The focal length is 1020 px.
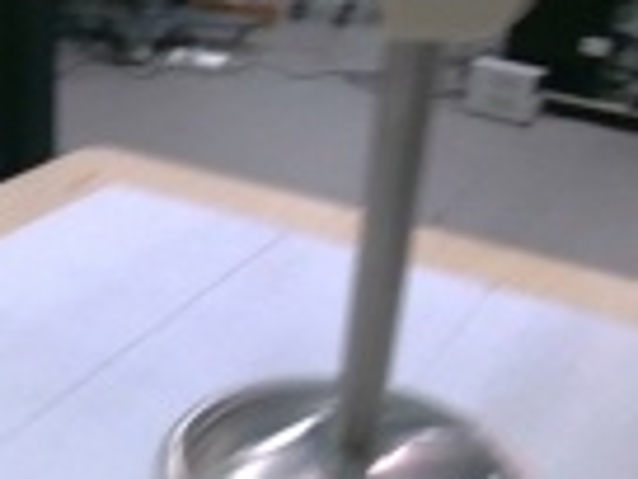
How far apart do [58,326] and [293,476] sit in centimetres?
15.9

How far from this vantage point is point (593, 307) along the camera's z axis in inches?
24.19

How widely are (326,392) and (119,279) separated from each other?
150 mm

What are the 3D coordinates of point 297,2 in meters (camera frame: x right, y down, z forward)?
(-0.115, -1.014, 4.523)

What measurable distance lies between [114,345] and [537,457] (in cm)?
19.7

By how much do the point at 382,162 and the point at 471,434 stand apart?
0.486ft

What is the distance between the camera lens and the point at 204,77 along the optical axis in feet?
11.657

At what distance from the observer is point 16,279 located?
53.2cm

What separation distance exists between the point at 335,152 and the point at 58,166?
7.363ft

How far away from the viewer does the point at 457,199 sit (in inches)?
105.65

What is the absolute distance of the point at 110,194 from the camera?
66.2 centimetres

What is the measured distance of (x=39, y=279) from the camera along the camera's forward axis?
53.6 centimetres

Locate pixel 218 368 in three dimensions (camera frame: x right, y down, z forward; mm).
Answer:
(-49, 61, 478)

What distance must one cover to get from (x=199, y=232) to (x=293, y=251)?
0.060 m

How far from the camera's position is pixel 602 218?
2.678 meters

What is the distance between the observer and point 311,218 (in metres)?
0.696

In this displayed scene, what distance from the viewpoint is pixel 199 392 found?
0.455 meters

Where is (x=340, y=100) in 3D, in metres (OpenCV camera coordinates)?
(0.050, -0.447, 3.438)
